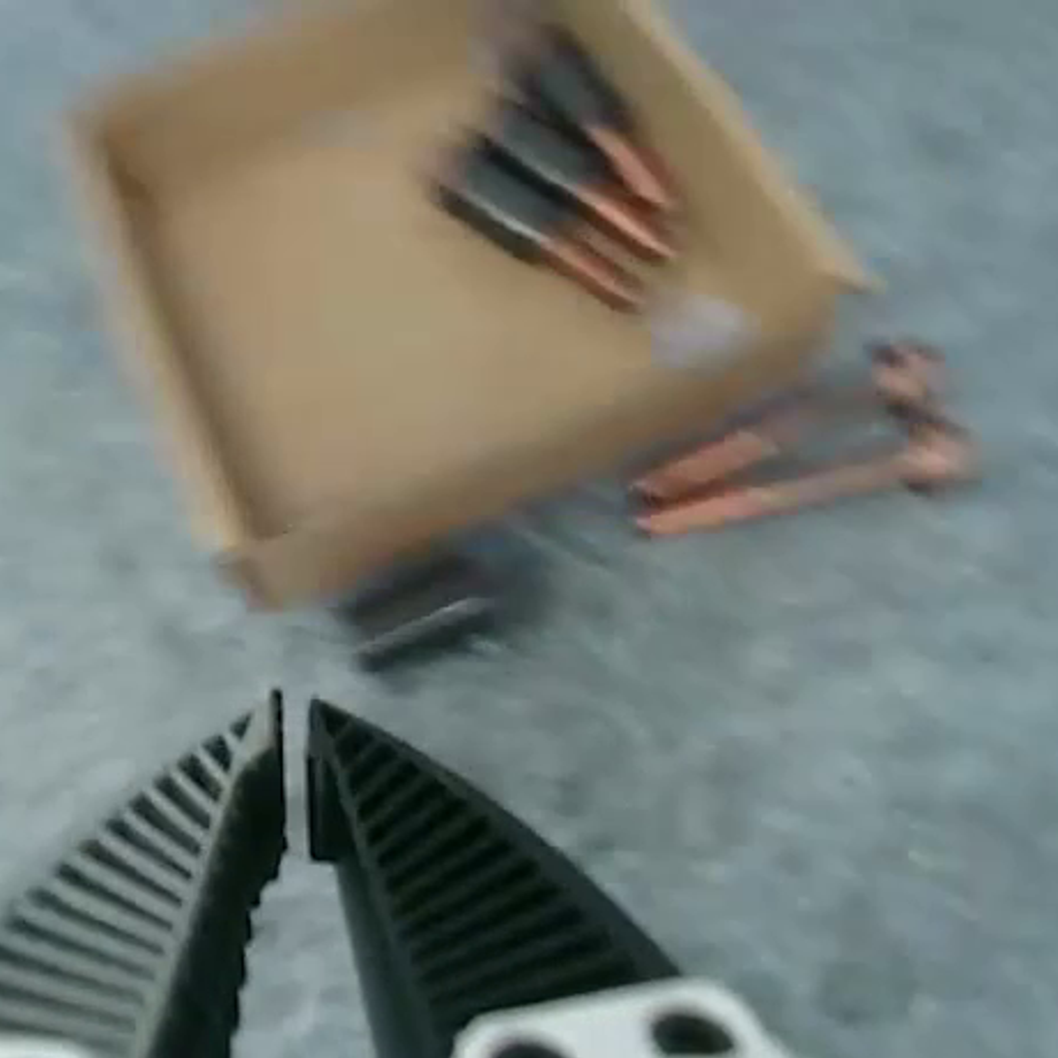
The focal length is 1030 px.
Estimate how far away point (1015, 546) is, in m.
0.255
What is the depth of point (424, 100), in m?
0.354
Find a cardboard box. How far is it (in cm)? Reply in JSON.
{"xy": [364, 380], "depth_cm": 32.6}
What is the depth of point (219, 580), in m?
0.302
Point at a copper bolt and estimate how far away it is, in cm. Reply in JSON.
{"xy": [937, 458], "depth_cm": 26.3}
